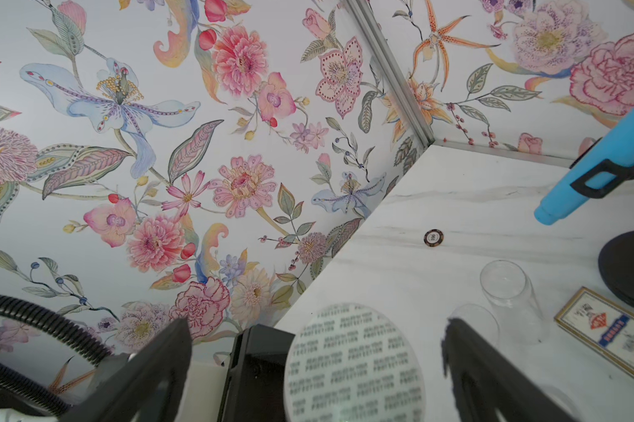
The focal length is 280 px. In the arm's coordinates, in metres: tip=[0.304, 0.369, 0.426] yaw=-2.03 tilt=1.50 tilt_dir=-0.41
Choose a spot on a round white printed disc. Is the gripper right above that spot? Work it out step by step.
Round white printed disc: at (355, 372)
Where the gripper would land: (360, 375)
Gap right in the picture ≈ -0.002 m
Gap up in the picture ≈ 0.001 m
Picture right, in the arm's axes = (cos(yaw), sin(yaw)) = (cos(-2.03), sin(-2.03)) = (-0.443, -0.896)
Picture up, in the arm's axes = (-sin(yaw), cos(yaw)) = (0.896, -0.443)
Move = gap right * picture right + gap up * picture up = -0.002 * (-0.443, -0.896) + 0.001 * (0.896, -0.443) = (0.002, 0.001) m
Goal = tip + move = (0.304, 0.369) + (0.002, 0.001) = (0.306, 0.370) m
Length of the move = sqrt(0.002^2 + 0.001^2) = 0.002 m
Lined up (within 0.02 m)? 0.002 < 0.02, so yes
